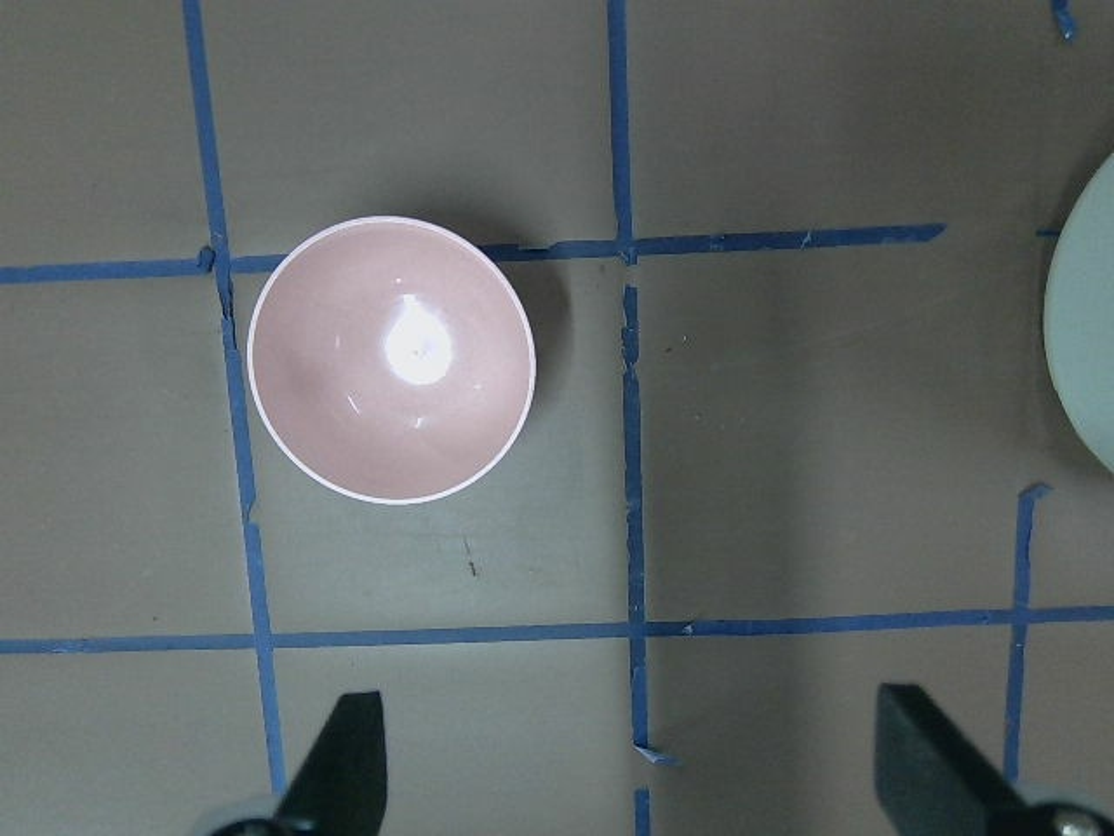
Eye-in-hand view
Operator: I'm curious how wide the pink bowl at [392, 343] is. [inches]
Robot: Something like 5.8 in.
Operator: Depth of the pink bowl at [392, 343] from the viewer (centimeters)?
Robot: I'd say 47.7 cm.
